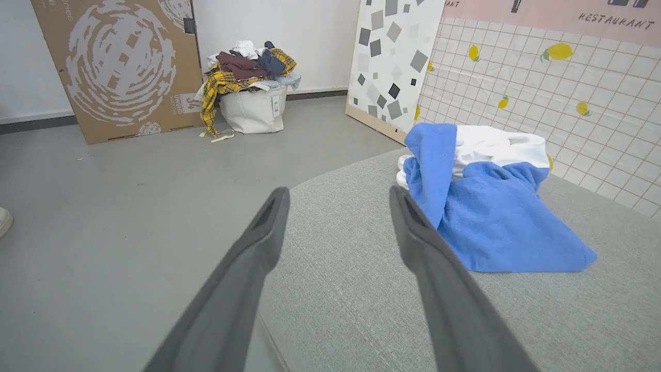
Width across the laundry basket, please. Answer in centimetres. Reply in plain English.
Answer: About 21.7 cm.
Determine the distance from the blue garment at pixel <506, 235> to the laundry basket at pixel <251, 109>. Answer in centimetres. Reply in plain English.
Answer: Around 125.2 cm, point to point.
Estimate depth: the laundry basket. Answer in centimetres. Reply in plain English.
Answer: About 129.3 cm.
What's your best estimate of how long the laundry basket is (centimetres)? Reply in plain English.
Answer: Estimated 32.8 cm.
